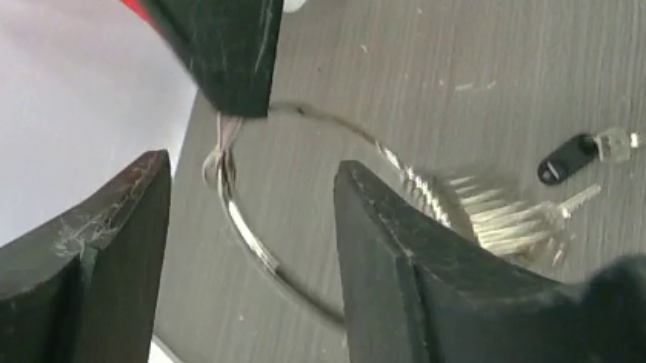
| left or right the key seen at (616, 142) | right |
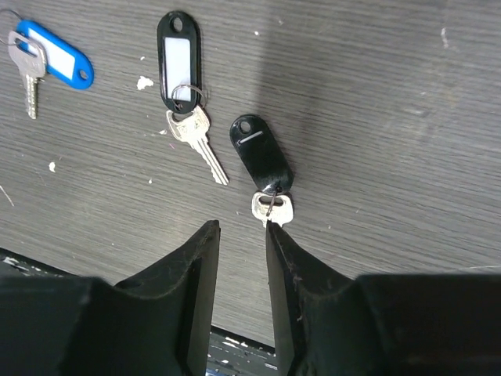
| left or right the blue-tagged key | left |
